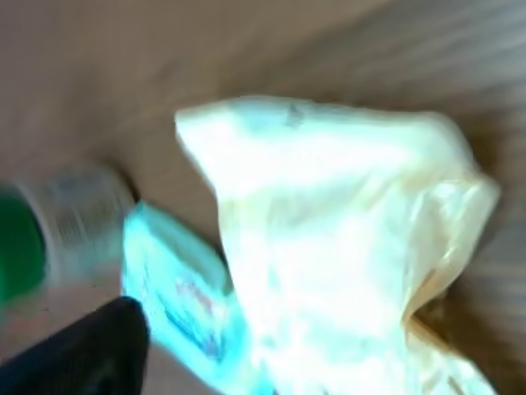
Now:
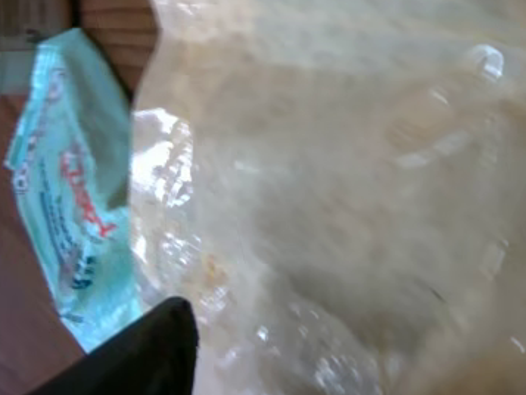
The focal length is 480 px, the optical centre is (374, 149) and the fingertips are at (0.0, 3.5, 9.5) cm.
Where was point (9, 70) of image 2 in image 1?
[110, 246]
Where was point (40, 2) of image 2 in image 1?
[115, 195]
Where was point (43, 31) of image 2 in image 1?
[123, 211]
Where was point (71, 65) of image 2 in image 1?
[152, 225]
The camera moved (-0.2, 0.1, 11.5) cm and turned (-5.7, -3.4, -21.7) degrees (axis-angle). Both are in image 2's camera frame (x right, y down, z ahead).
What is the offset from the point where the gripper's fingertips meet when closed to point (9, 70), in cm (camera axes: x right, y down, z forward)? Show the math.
Same point in image 1: (110, 246)
Lens distortion: small
Corrected for the turn = (110, 246) rotated by (5.7, 3.4, 21.7) degrees = (139, 101)
Shift in x = 139 - 9 = 130 px
Pixels from centre = 139 - 374 = -235 px
Depth = (focal length * move right - pixels from centre * move ahead) / shift = (480 * (-0.2) - (-235) * 11.5) / 130 = (-96 - (-2702.5)) / 130 = 2606.5 / 130 = 20.1 cm
Right of the camera ≈ -15.5 cm
Down from the camera ≈ -3.4 cm
Offset = (right, down, depth) - fingertips = (-15.5, -3.4, 20.1) - (0.0, 3.5, 9.5) = (-15.5, -6.9, 10.6) cm
Would the fingertips close on that exact spot? no
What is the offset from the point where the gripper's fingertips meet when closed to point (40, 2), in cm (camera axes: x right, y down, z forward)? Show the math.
Same point in image 1: (115, 195)
Lens distortion: small
Corrected for the turn = (115, 195) rotated by (5.7, 3.4, 21.7) degrees = (159, 56)
Shift in x = 159 - 40 = 119 px
Pixels from centre = 159 - 374 = -215 px
Depth = (focal length * move right - pixels from centre * move ahead) / shift = (480 * (-0.2) - (-215) * 11.5) / 119 = (-96 - (-2472.5)) / 119 = 2376.5 / 119 = 20.0 cm
Right of the camera ≈ -14.1 cm
Down from the camera ≈ -6.2 cm
Offset = (right, down, depth) - fingertips = (-14.1, -6.2, 20.0) - (0.0, 3.5, 9.5) = (-14.1, -9.7, 10.5) cm
Would the fingertips close on that exact spot? no
